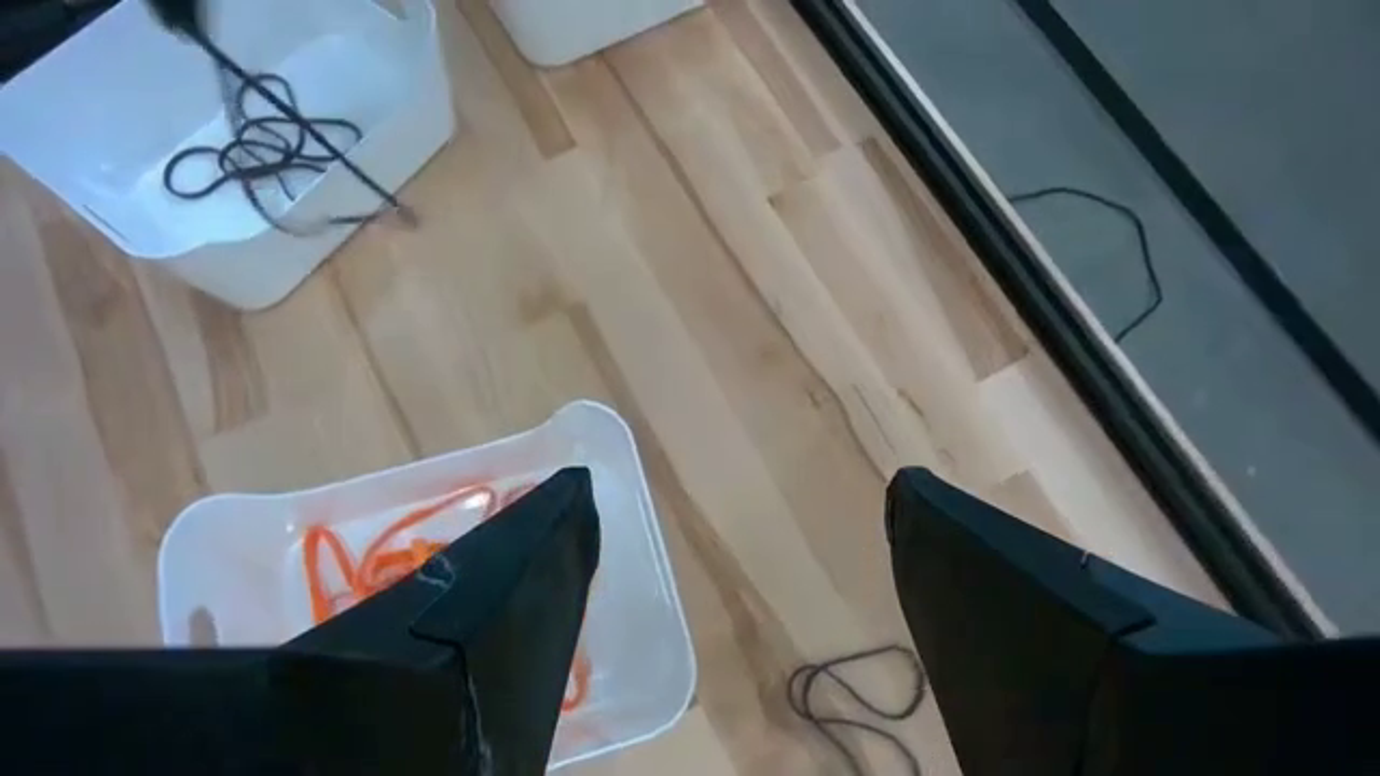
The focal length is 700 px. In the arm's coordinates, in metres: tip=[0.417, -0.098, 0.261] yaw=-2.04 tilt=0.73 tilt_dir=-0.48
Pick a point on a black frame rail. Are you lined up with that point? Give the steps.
Black frame rail: pixel (1223, 548)
Where the gripper would land if lowered vertically: (703, 609)
Offset right in the image ≈ 0.277 m
Offset up in the image ≈ 0.029 m
Image right, in the arm's axes = (cos(yaw), sin(yaw)) = (cos(-2.04), sin(-2.04)) = (-0.452, -0.892)
Image up, in the arm's axes = (-sin(yaw), cos(yaw)) = (0.892, -0.452)
Move = offset right × image right + offset up × image up = 0.277 × (-0.452, -0.892) + 0.029 × (0.892, -0.452) = (-0.099, -0.260) m
Goal = tip + move = (0.417, -0.098) + (-0.099, -0.260) = (0.318, -0.358) m
Length of the move = √((-0.099)² + (-0.260)²) = 0.278 m
Lined up (within 0.02 m)? 0.278 ≥ 0.02, so no
